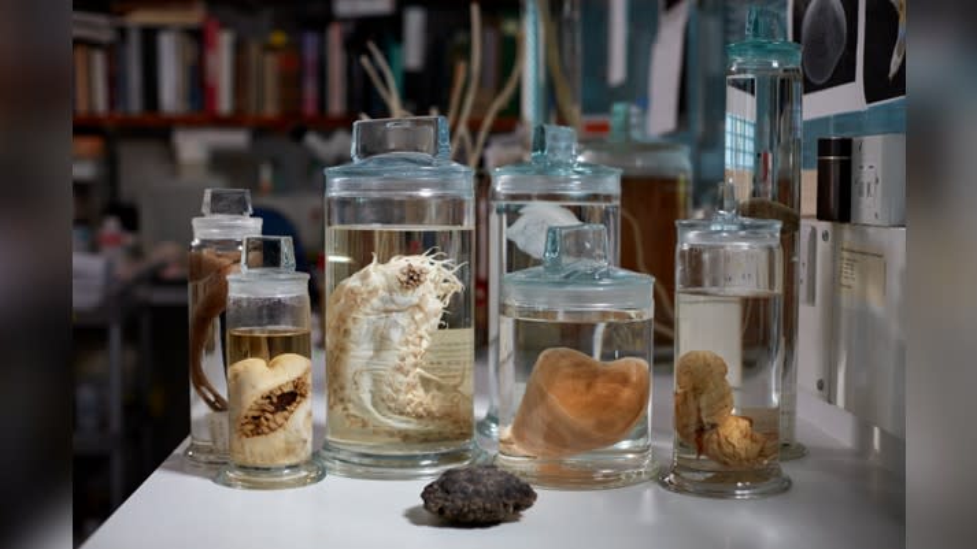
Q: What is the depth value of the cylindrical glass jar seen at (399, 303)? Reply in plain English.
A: I'd estimate 1.36m.
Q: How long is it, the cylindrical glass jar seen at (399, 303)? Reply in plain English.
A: It's about 0.28m long.
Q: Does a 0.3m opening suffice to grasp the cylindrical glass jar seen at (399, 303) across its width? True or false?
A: True.
